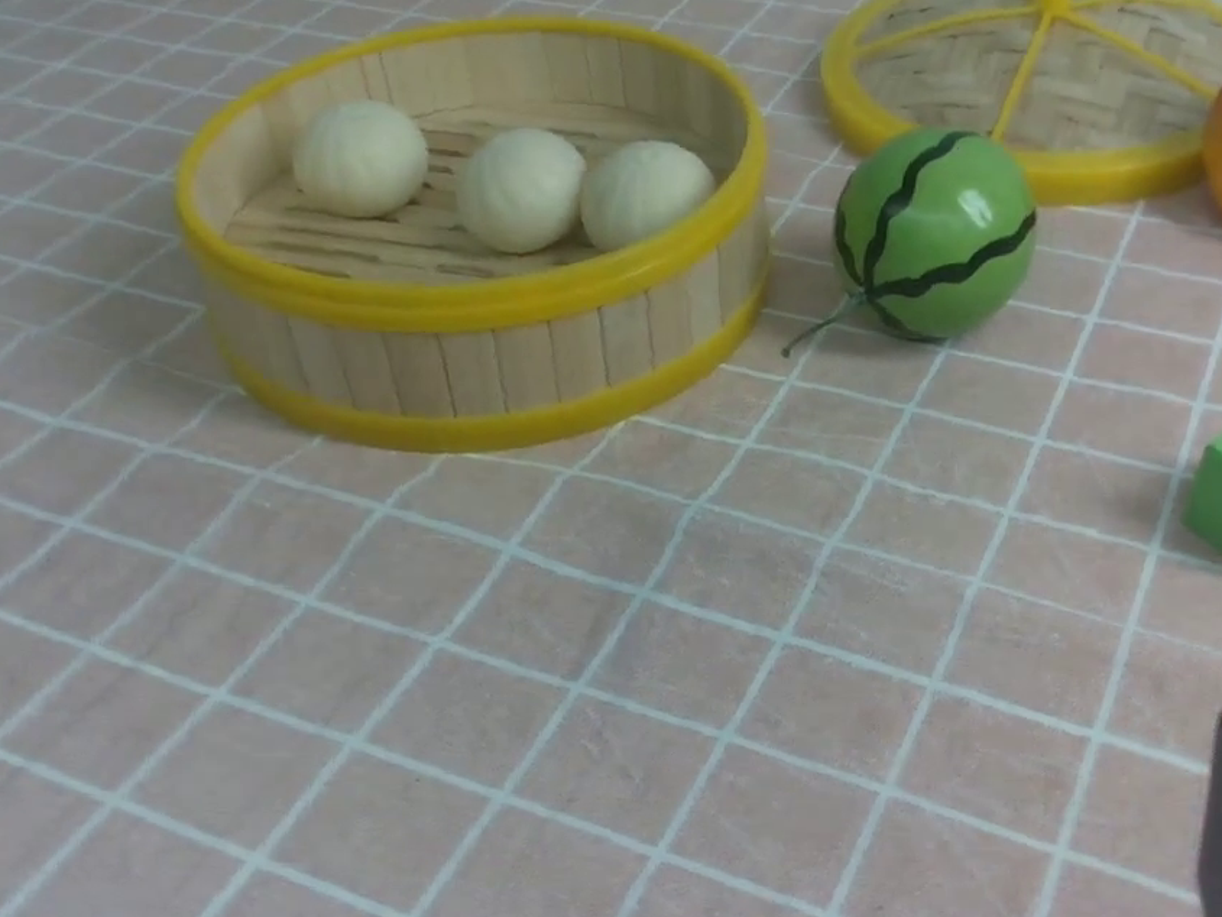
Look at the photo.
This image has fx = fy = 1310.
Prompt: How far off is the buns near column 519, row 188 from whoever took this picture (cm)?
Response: It's about 49.1 cm away.

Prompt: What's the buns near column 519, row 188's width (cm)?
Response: It measures about 4.9 cm.

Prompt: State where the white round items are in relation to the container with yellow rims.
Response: The white round items are inside the container with yellow rims.

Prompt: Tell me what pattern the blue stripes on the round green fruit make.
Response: The stripes are black, and wavy.

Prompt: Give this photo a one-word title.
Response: Dimsum

